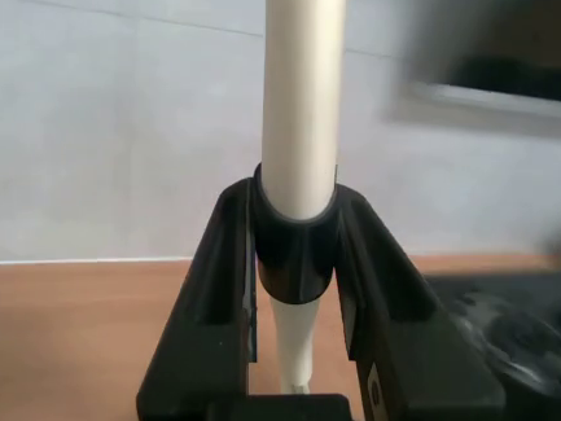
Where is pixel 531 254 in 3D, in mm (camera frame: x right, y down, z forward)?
(684, 120, 1160)

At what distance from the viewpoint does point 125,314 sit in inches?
23.75

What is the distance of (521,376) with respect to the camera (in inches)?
27.63

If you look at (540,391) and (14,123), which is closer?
(14,123)

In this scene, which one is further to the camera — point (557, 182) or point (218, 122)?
point (557, 182)

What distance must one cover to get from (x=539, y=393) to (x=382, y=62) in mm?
591

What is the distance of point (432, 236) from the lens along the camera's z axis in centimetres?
98.7

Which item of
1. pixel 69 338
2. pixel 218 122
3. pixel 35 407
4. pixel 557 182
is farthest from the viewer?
pixel 557 182

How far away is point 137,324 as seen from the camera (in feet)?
1.949

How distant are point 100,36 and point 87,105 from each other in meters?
0.097

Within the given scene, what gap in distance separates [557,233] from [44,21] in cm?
125.9

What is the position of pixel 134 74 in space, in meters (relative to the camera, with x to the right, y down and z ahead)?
(-0.204, -0.189, 0.574)

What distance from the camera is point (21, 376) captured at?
0.480 metres

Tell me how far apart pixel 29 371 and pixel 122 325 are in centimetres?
12.9

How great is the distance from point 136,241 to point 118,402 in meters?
0.310

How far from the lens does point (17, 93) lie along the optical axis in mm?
541

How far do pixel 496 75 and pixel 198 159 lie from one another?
1.539 feet

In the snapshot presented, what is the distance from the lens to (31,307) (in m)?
0.565

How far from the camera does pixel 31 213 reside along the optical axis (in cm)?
64.6

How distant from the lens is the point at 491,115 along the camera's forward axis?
815 millimetres

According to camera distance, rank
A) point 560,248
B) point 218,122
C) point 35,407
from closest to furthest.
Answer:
point 35,407 < point 218,122 < point 560,248

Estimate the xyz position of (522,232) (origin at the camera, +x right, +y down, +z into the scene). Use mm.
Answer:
(621, 57, 1095)

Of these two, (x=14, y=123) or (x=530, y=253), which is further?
(x=530, y=253)
